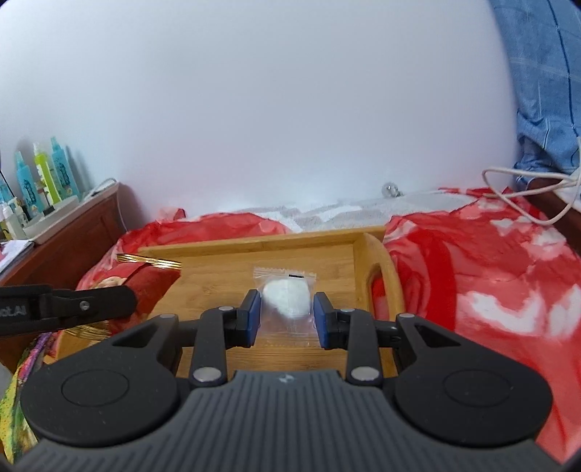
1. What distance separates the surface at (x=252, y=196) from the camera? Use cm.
roughly 58.4 cm
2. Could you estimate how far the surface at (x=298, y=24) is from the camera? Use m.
roughly 0.396 m
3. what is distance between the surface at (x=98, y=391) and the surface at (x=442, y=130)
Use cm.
roughly 57.9 cm
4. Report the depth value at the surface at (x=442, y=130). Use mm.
roughly 443 mm
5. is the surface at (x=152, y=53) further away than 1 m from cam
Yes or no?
no
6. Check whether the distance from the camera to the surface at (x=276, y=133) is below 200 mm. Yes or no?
no
